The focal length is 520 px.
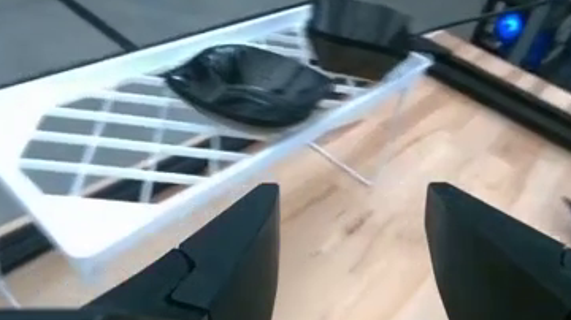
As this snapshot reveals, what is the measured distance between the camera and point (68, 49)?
2234 millimetres

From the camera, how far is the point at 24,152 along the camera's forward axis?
0.994 ft

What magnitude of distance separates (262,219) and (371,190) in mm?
485

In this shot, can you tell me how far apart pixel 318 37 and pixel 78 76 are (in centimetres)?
18.3

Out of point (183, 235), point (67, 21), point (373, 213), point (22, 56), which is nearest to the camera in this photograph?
point (183, 235)

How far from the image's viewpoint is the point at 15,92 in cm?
32.6

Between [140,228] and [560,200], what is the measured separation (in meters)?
0.525

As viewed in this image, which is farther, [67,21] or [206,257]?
[67,21]

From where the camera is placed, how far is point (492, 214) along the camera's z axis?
88 mm

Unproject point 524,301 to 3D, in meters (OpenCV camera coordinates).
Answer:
(0.032, 0.019, 0.068)

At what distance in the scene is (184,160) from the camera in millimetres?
334

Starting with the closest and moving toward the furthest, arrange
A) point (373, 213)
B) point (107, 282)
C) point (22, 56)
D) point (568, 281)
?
point (568, 281), point (107, 282), point (373, 213), point (22, 56)

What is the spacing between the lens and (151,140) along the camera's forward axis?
34.2cm

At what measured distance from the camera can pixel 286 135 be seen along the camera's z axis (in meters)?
0.353

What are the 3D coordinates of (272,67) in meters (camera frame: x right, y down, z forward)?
(-0.009, -0.068, 0.373)

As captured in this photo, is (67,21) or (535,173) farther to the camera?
(67,21)

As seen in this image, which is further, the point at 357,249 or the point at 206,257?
the point at 357,249

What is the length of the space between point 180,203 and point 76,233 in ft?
0.183

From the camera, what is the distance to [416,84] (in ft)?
2.526

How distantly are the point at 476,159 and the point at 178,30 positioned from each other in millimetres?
2170

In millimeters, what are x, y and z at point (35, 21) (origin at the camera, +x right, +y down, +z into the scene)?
(-1144, -639, 2360)

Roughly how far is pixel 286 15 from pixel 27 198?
302 millimetres

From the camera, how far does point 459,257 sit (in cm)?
8.8
